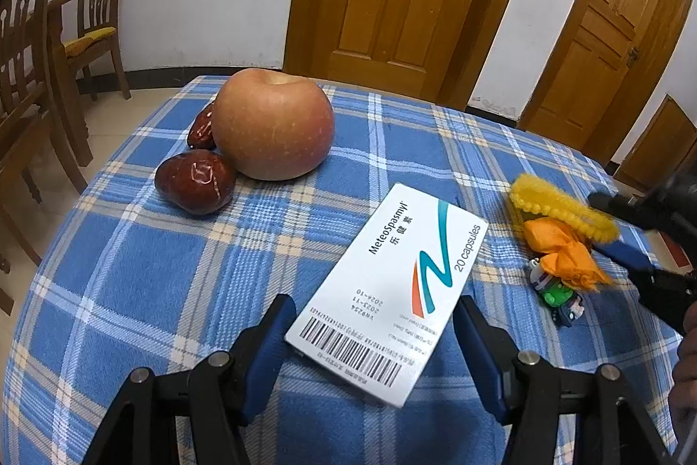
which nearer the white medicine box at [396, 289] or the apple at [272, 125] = white medicine box
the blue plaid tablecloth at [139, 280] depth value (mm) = 111
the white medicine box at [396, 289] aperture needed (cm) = 4.7
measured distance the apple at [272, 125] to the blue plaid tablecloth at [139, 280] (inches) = 4.2
